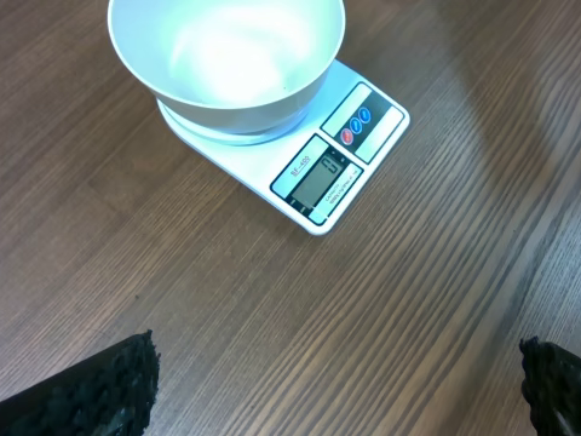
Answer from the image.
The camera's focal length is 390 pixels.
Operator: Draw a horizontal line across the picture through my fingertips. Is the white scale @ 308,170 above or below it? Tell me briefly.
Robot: The white scale @ 308,170 appears above the fingertips in the picture.
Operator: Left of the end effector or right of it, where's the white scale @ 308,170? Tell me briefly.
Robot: Going by the photo, left.
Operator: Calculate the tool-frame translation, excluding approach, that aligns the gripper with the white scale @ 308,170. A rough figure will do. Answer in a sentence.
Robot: Move 3 cm to the left and 4 cm down.
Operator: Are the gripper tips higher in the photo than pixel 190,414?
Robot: Yes.
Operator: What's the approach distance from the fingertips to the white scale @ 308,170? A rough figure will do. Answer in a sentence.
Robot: That'd be 25 cm.
